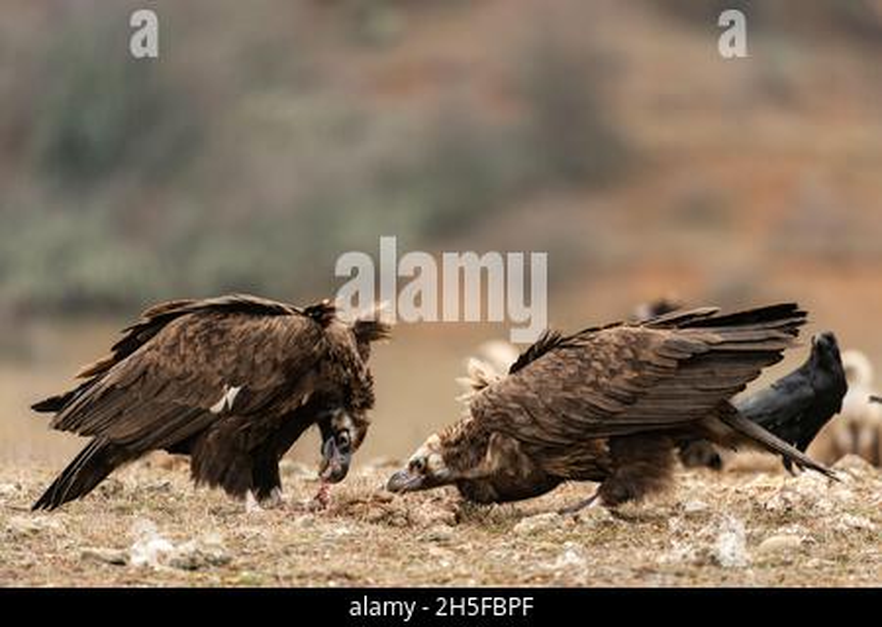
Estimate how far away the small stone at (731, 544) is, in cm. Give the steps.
Endpoints: (731, 515), (731, 567)
Actual size ≈ 23.5 cm
Size in pixels = 567 - 515 = 52 px
Focal length ≈ 1980 px
Distance = focal length · actual size / size in pixels = 1980 · 23.5 / 52 = 894.8 cm
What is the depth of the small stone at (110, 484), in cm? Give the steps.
Endpoints: (97, 488), (123, 481)
Actual size ≈ 16.5 cm
Size in pixels = √((123 - 97)² + (488 - 481)²) = 27 px
Distance = focal length · actual size / size in pixels = 1980 · 16.5 / 27 = 1210.0 cm
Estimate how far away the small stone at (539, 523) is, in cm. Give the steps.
Endpoints: (512, 530), (561, 518)
Actual size ≈ 26.1 cm
Size in pixels = √((561 - 512)² + (530 - 518)²) = 50 px
Distance = focal length · actual size / size in pixels = 1980 · 26.1 / 50 = 1033.6 cm
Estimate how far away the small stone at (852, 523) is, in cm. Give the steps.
Endpoints: (833, 523), (875, 523)
Actual size ≈ 21.7 cm
Size in pixels = 875 - 833 = 42 px
Distance = focal length · actual size / size in pixels = 1980 · 21.7 / 42 = 1023.0 cm
